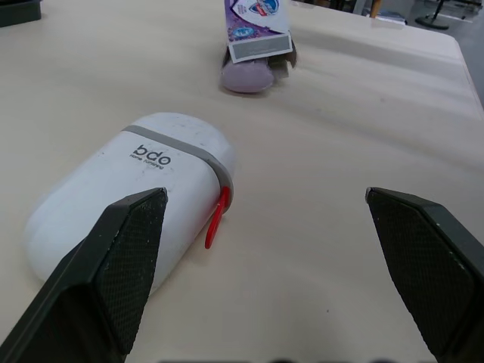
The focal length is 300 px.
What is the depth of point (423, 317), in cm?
7.2
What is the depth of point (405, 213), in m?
0.08
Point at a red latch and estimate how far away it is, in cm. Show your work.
Location: (225, 190)
Edges: (206, 248), (228, 187)
Size in pixels = √((228 - 206)² + (248 - 187)²) = 65 px
Physical size ≈ 3.1 cm
Distance = focal length · physical size / size in pixels = 300 · 3.1 / 65 = 14.3 cm
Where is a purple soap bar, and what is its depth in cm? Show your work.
Location: (234, 79)
Edges: (220, 77), (273, 74)
Size in pixels = √((273 - 220)² + (77 - 74)²) = 53 px
Physical size ≈ 4.8 cm
Distance = focal length · physical size / size in pixels = 300 · 4.8 / 53 = 27.2 cm
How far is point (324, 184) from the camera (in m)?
0.20
